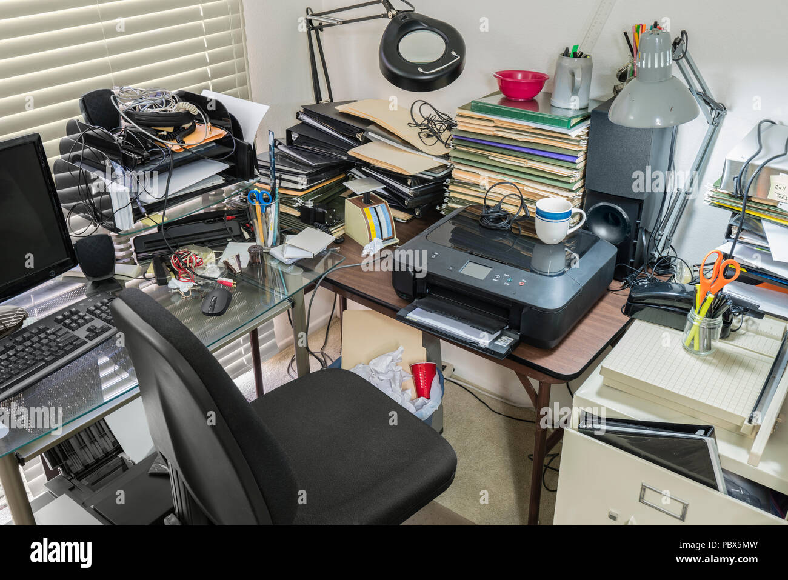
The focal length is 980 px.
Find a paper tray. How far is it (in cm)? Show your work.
Position in the image: (456, 336)
Opposite edges: (398, 313), (513, 348)
Size in pixels = sqrt((513 - 398)**2 + (348 - 313)**2) = 120 px
Physical size ~ 24.8 cm
Depth = focal length * physical size / size in pixels = 980 * 24.8 / 120 = 202.5 cm
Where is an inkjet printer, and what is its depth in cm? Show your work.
Position in the image: (499, 281)
Opposite edges: (391, 281), (609, 283)
Size in pixels = sqrt((609 - 391)**2 + (283 - 281)**2) = 218 px
Physical size ~ 46.4 cm
Depth = focal length * physical size / size in pixels = 980 * 46.4 / 218 = 208.6 cm
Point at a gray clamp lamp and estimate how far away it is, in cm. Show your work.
Position in the image: (669, 111)
Opposite edges: (661, 31), (669, 248)
Size in pixels = sqrt((669 - 661)**2 + (248 - 31)**2) = 217 px
Physical size ~ 42.8 cm
Depth = focal length * physical size / size in pixels = 980 * 42.8 / 217 = 193.3 cm
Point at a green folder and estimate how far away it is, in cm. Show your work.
Position in the image: (532, 110)
Opposite edges: (470, 103), (588, 116)
Size in pixels = sqrt((588 - 470)**2 + (116 - 103)**2) = 119 px
Physical size ~ 27.0 cm
Depth = focal length * physical size / size in pixels = 980 * 27.0 / 119 = 222.4 cm
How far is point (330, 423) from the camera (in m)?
2.020
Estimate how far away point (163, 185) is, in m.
2.164
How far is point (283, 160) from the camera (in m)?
2.518
